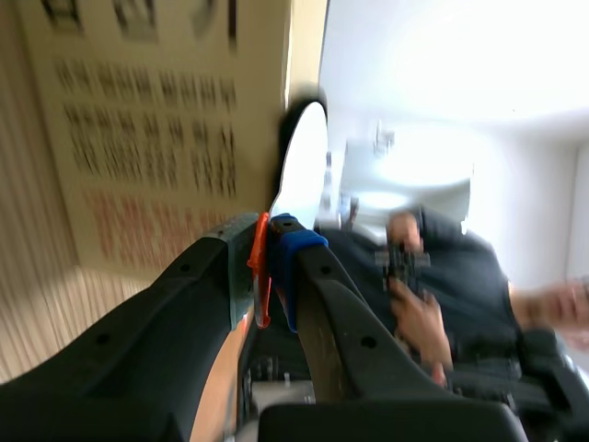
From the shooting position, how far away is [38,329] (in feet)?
0.539

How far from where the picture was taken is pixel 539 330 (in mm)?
868

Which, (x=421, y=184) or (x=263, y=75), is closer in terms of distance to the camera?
(x=263, y=75)

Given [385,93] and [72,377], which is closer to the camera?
[72,377]

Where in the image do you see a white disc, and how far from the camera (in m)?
[305, 170], 0.148 m

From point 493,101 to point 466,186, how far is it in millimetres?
644

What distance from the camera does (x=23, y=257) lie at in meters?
0.150

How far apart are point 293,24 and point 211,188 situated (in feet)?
0.226

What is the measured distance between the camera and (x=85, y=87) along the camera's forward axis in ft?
0.454

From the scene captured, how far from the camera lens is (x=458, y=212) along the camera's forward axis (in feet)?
8.497

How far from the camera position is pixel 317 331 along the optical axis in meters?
0.077

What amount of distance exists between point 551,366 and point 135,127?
0.933 m

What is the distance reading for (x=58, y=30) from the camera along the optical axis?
129 mm

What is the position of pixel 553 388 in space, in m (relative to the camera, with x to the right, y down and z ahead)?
(0.521, 0.348, 0.729)

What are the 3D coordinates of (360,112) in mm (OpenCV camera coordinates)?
(438, -768, 2607)

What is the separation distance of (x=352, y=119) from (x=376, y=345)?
267.3 cm

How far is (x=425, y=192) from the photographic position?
2.711 metres
